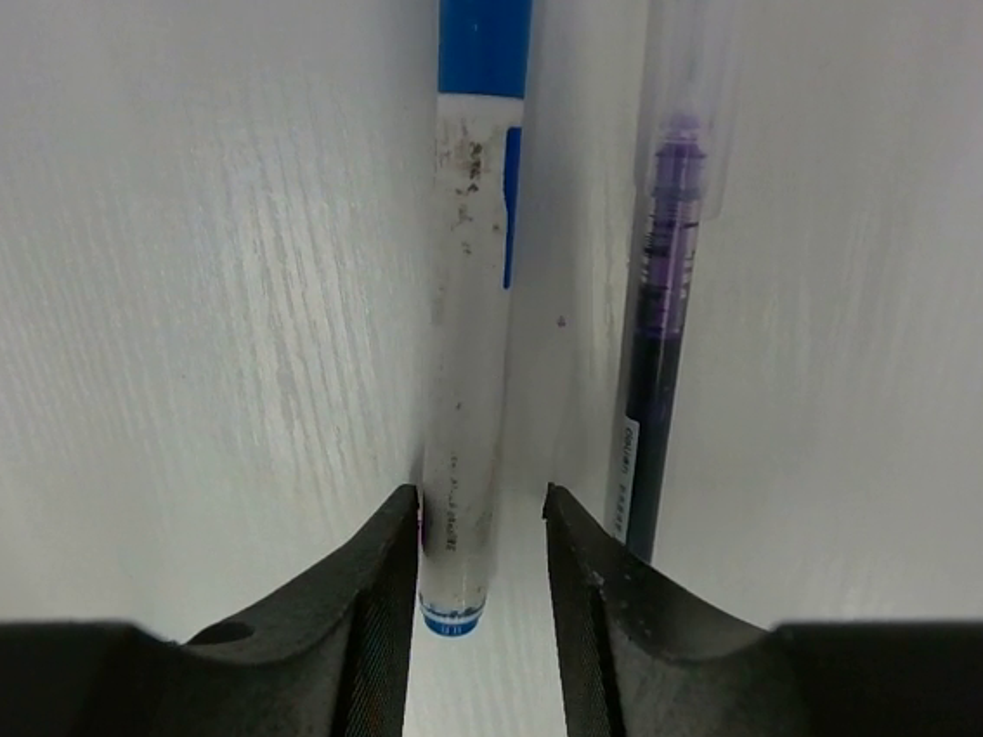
Q1. Advance the TCP 1.8 in along its approach direction: would it remain short of the blue pen at x=482, y=23?
A1. no

